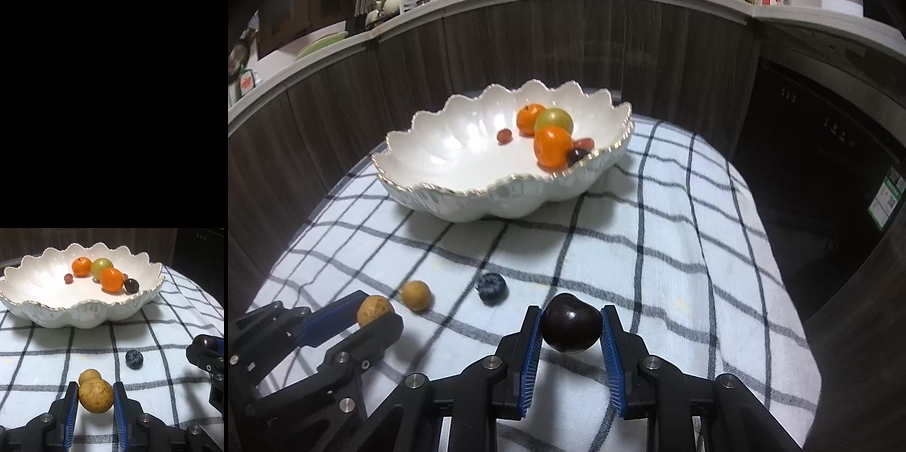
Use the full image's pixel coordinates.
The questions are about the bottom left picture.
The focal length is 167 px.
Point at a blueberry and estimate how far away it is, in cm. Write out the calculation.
Position in the image: (134, 359)
Edge pixels: (134, 349), (134, 369)
Span in the image = 369 - 349 = 20 px
Physical span ≈ 2.3 cm
Depth = focal length * physical span / span in the image = 167 * 2.3 / 20 = 19.2 cm
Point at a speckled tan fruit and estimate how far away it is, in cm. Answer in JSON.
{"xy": [96, 396], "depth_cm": 10.8}
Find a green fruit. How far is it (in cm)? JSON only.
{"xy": [102, 266], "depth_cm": 30.1}
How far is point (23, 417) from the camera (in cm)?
14.6
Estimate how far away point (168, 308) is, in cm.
26.8
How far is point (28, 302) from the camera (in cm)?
16.2
